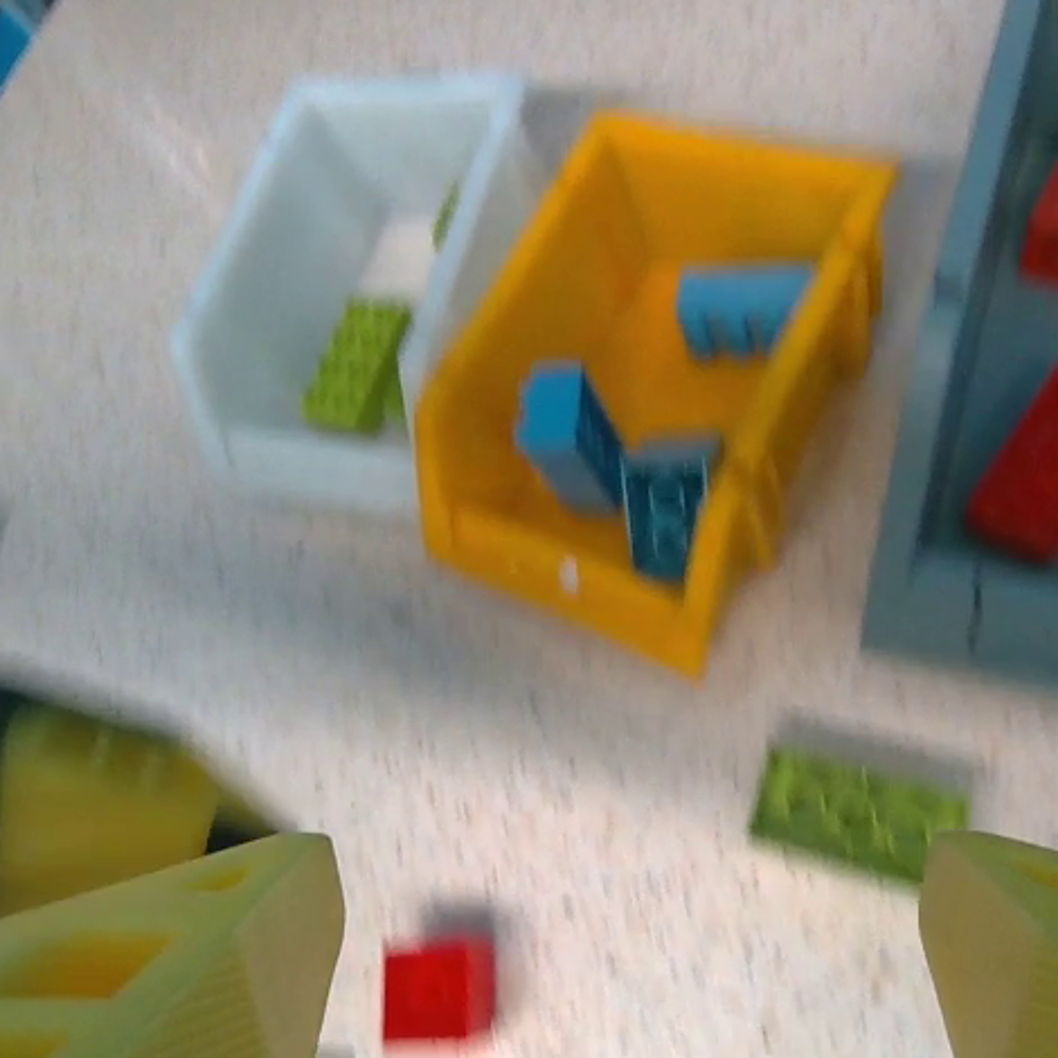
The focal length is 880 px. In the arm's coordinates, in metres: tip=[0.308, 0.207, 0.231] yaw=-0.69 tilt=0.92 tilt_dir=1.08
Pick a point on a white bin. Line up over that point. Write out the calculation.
White bin: at (253, 372)
Spot straight below the gripper: (797, 926)
Offset right in the image ≈ -0.214 m
Offset up in the image ≈ 0.228 m
Image right, in the arm's axes = (cos(yaw), sin(yaw)) = (cos(-0.69), sin(-0.69)) = (0.771, -0.637)
Image up, in the arm's axes = (-sin(yaw), cos(yaw)) = (0.637, 0.771)
Move = offset right × image right + offset up × image up = -0.214 × (0.771, -0.637) + 0.228 × (0.637, 0.771) = (-0.020, 0.312) m
Goal = tip + move = (0.308, 0.207) + (-0.020, 0.312) = (0.288, 0.519) m
Distance to move = √((-0.020)² + 0.312²) = 0.313 m
Lined up before the move (within 0.02 m)? 0.313 ≥ 0.02, so no
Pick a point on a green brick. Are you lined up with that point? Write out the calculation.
Green brick: at (354, 365)
Spot straight below the gripper: (797, 926)
Offset right in the image ≈ -0.172 m
Offset up in the image ≈ 0.232 m
Image right, in the arm's axes = (cos(yaw), sin(yaw)) = (cos(-0.69), sin(-0.69)) = (0.771, -0.637)
Image up, in the arm's axes = (-sin(yaw), cos(yaw)) = (0.637, 0.771)
Move = offset right × image right + offset up × image up = -0.172 × (0.771, -0.637) + 0.232 × (0.637, 0.771) = (0.015, 0.288) m
Goal = tip + move = (0.308, 0.207) + (0.015, 0.288) = (0.323, 0.495) m
Distance to move = √(0.015² + 0.288²) = 0.288 m
Lined up (within 0.02 m)? 0.288 ≥ 0.02, so no
